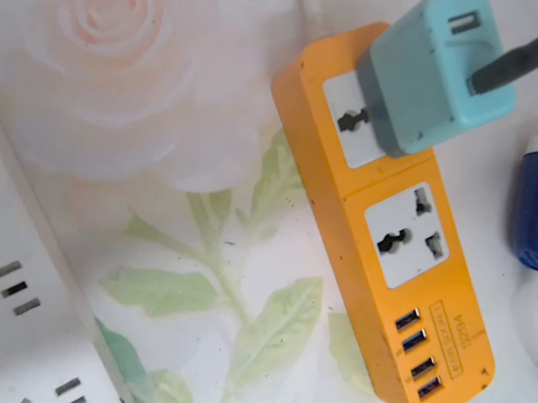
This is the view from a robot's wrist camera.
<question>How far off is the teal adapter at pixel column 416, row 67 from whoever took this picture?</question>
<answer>I'd estimate 5.5 inches.</answer>
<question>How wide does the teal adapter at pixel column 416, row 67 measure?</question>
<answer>I'd estimate 2.0 inches.</answer>
